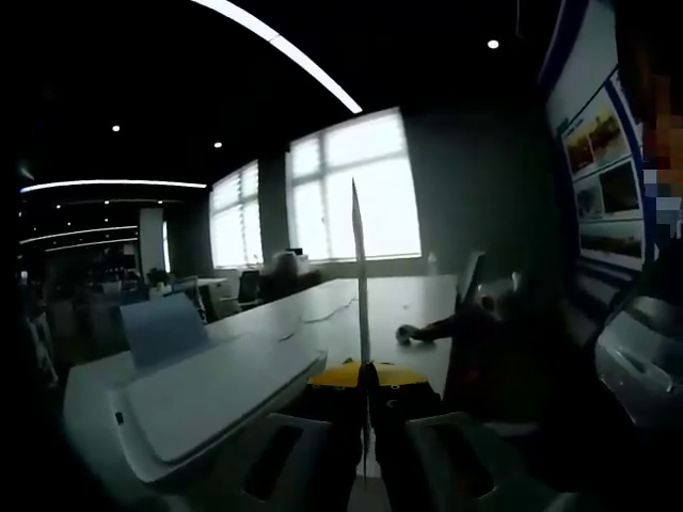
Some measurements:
Is the spot at pixel (x=347, y=241) or the spot at pixel (x=340, y=83) the nearer one? Use a full sentence. In the comparison between the spot at pixel (x=347, y=241) and the spot at pixel (x=340, y=83), the closer to the camera is the spot at pixel (x=340, y=83).
Tell me the distance between the spot at pixel (x=347, y=241) and the spot at pixel (x=244, y=209). Answer in m. Roughly is fine. Use a full sentence. The distance of the spot at pixel (x=347, y=241) from the spot at pixel (x=244, y=209) is about 2.2 m.
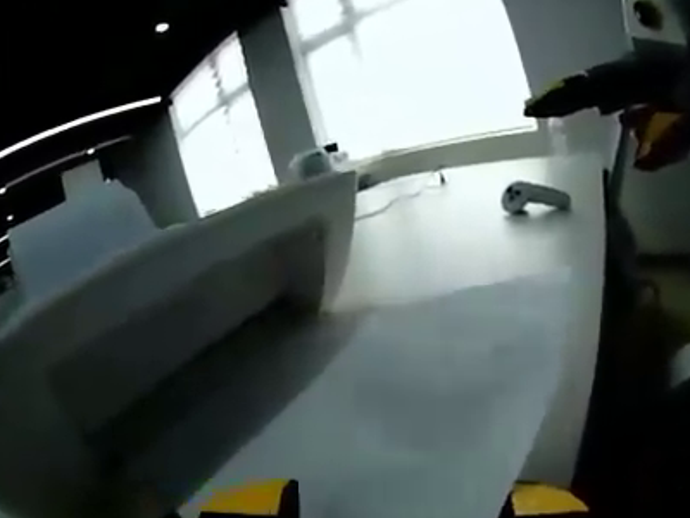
Is the spot at pixel (x=264, y=63) or the spot at pixel (x=159, y=178) the nearer one? Use a full sentence. In the comparison between the spot at pixel (x=264, y=63) and the spot at pixel (x=159, y=178), the closer to the camera is the spot at pixel (x=264, y=63).
Tell me the distance between the spot at pixel (x=180, y=116) and the spot at pixel (x=294, y=385). Answer in m. Roughly is fine. Use a full sentence. The distance of the spot at pixel (x=180, y=116) from the spot at pixel (x=294, y=385) is about 5.1 m.
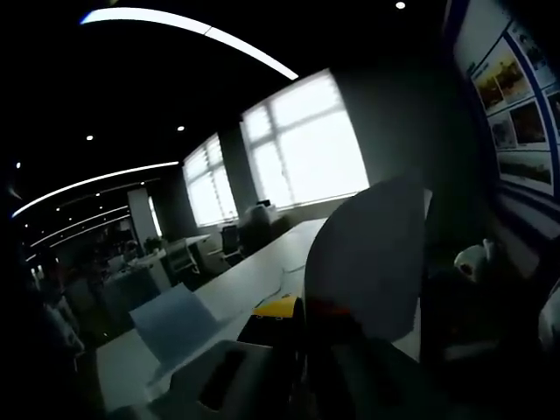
Is the spot at pixel (x=255, y=162) or the spot at pixel (x=311, y=77) the nearer one? Use a full sentence. In the comparison between the spot at pixel (x=255, y=162) and the spot at pixel (x=311, y=77), the closer to the camera is the spot at pixel (x=311, y=77).
Tell me the distance between the spot at pixel (x=255, y=162) and the spot at pixel (x=312, y=129). Answer in m. Roughly is fine. Use a full sentence. The distance of the spot at pixel (x=255, y=162) from the spot at pixel (x=312, y=129) is about 1.1 m.
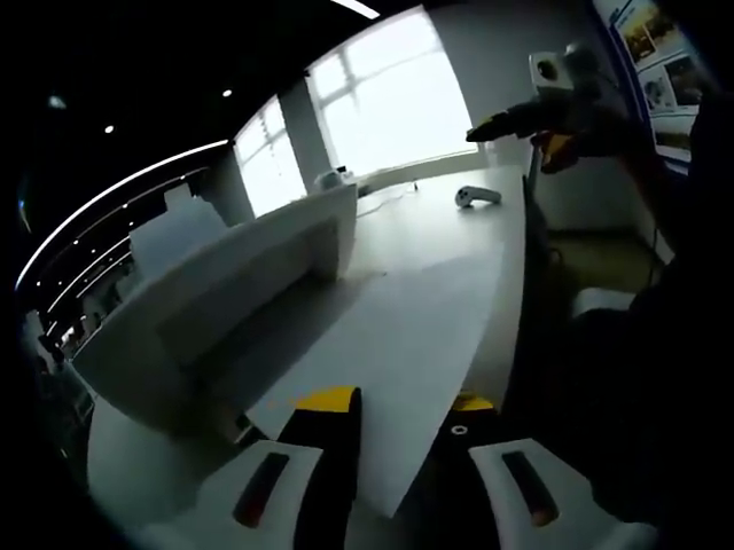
Is the spot at pixel (x=337, y=97) or the spot at pixel (x=288, y=238) the nearer one? Use a full sentence. In the comparison between the spot at pixel (x=337, y=97) and the spot at pixel (x=288, y=238), the closer to the camera is the spot at pixel (x=288, y=238).
Tell me the distance between the spot at pixel (x=337, y=97) and the spot at pixel (x=357, y=379). Answer in m. Roughly is fine. Use a full sentence. The distance of the spot at pixel (x=337, y=97) from the spot at pixel (x=357, y=379) is about 3.1 m.
